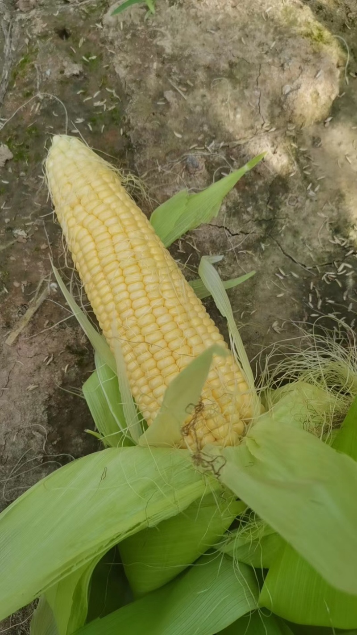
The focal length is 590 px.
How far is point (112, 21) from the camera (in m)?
0.37
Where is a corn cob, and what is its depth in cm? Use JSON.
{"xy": [142, 295], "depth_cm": 29.3}
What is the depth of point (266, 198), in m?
0.36
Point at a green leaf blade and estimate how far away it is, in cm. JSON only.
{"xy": [176, 541], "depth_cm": 27.8}
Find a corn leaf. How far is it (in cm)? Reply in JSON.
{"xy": [227, 313], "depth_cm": 30.3}
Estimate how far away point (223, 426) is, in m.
0.28
